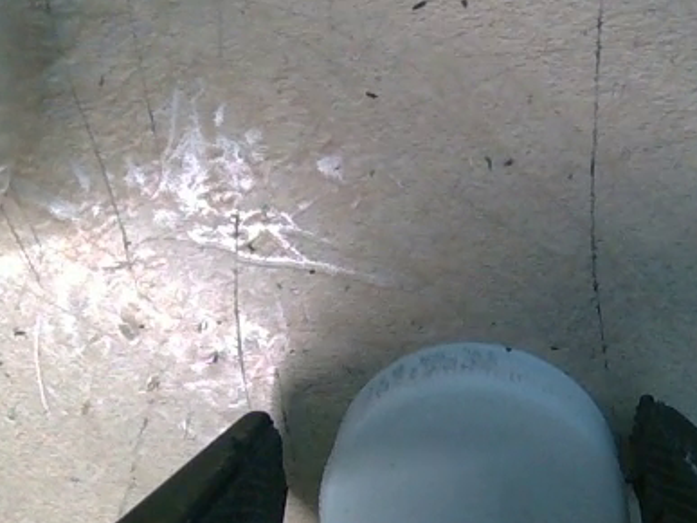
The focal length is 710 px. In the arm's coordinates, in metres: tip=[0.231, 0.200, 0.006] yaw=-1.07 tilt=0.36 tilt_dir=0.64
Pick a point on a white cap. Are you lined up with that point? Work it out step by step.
White cap: pixel (472, 493)
Where the gripper would land: (457, 447)
Offset right in the image ≈ 0.003 m
Offset up in the image ≈ -0.001 m
Image right, in the arm's axes = (cos(yaw), sin(yaw)) = (cos(-1.07), sin(-1.07)) = (0.480, -0.877)
Image up, in the arm's axes = (-sin(yaw), cos(yaw)) = (0.877, 0.480)
Move = offset right * image right + offset up * image up = 0.003 * (0.480, -0.877) + (-0.001) * (0.877, 0.480) = (0.001, -0.003) m
New position = tip + move = (0.231, 0.200) + (0.001, -0.003) = (0.232, 0.197) m
Length of the move = sqrt(0.001^2 + (-0.003)^2) = 0.003 m
Lined up (within 0.02 m)? 0.003 < 0.02, so yes
